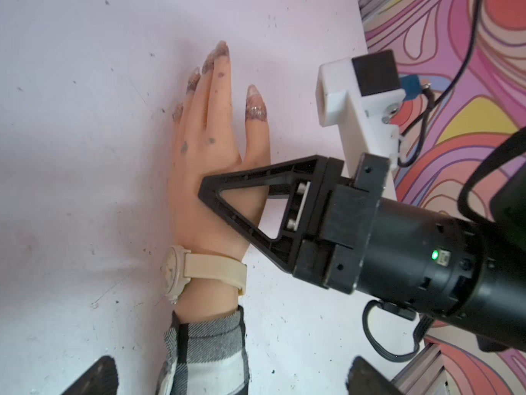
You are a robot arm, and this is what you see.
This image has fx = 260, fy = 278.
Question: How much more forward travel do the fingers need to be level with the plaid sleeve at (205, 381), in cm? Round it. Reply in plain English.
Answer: To be level with the plaid sleeve at (205, 381), the gripper must still advance 4 centimeters.

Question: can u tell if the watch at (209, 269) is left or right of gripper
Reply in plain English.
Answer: For alignment with the watch at (209, 269), the direction of travel is left.

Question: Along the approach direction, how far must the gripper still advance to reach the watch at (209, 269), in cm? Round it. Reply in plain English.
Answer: Measured along the approach axis, the fingertips are short of the watch at (209, 269) by 8 centimeters.

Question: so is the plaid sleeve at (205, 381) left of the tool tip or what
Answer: yep

